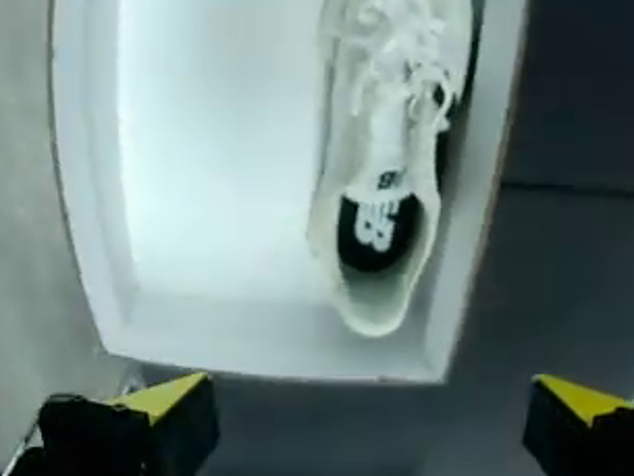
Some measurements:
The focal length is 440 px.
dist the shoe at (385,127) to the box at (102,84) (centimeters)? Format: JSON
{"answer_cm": 22.5}
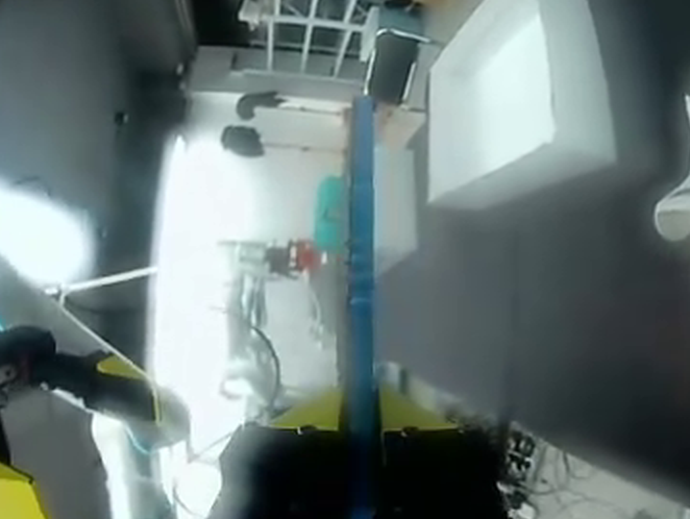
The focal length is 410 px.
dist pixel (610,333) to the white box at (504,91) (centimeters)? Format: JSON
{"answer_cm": 42.6}
